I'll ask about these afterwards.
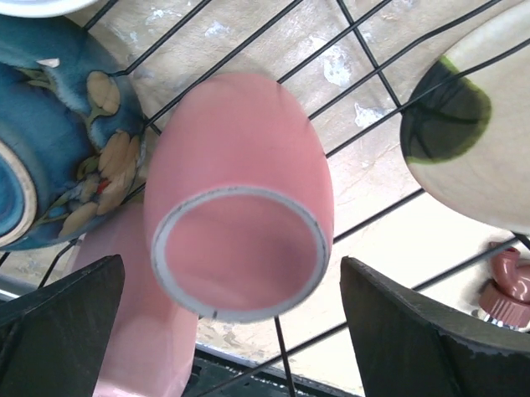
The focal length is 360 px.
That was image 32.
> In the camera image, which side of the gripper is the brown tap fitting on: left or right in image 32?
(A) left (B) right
B
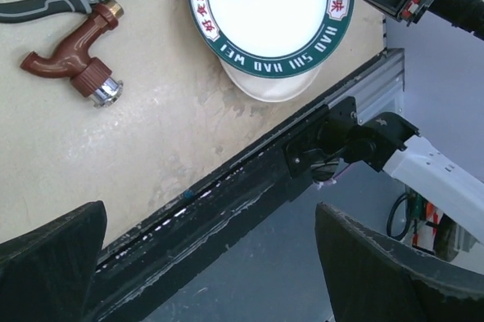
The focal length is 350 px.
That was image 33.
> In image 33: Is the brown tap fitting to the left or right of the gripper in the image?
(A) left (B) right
A
